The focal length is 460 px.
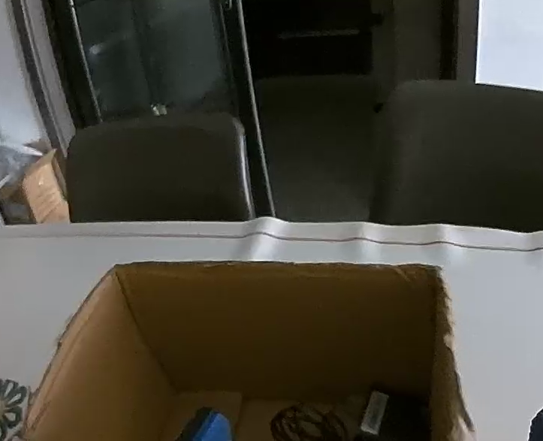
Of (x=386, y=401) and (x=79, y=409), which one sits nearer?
(x=79, y=409)

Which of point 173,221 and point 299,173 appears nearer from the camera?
point 173,221

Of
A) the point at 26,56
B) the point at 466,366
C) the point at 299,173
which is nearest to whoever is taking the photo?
the point at 466,366

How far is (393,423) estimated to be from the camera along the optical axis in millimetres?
300

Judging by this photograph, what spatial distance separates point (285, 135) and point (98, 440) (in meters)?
2.439

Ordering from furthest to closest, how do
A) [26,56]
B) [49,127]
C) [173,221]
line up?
[49,127] → [26,56] → [173,221]

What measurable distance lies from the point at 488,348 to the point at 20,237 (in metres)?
0.759

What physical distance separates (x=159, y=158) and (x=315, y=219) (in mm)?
1227

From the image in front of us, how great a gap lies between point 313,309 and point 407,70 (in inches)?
53.77

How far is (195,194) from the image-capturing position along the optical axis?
0.692 meters

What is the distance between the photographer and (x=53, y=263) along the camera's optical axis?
25.72 inches

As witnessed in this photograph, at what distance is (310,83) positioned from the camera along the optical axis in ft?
11.061

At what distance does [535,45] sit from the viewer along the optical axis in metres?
1.090

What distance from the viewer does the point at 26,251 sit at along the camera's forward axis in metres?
0.702

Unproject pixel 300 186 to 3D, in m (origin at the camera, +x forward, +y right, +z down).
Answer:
(2.125, 0.128, -0.154)

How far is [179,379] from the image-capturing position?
0.391 m

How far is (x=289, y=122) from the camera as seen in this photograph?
109.43 inches

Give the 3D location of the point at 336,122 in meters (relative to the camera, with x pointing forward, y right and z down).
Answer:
(2.677, 0.366, -0.578)

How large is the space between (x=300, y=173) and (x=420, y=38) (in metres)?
0.974

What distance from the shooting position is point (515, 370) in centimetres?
35.7

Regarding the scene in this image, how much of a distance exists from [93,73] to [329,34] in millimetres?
1900

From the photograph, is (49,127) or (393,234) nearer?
(393,234)

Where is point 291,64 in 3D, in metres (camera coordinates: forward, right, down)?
(3.284, 0.101, -1.143)
